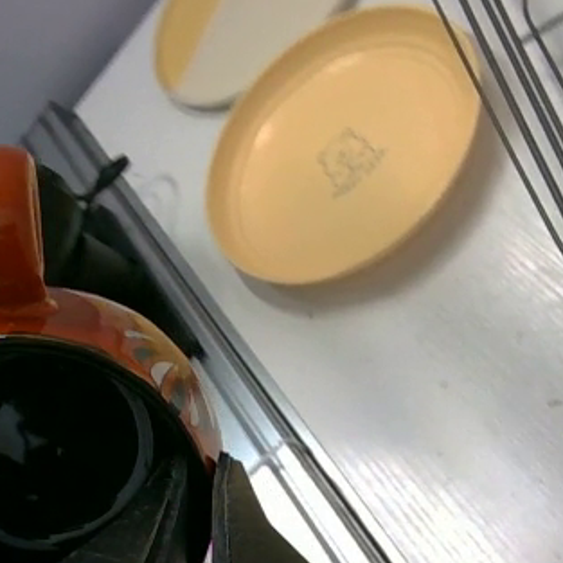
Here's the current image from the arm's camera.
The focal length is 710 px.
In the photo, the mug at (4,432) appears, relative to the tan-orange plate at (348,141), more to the left.
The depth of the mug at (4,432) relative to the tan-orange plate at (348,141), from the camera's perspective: closer.
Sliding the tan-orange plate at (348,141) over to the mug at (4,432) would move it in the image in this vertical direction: down.
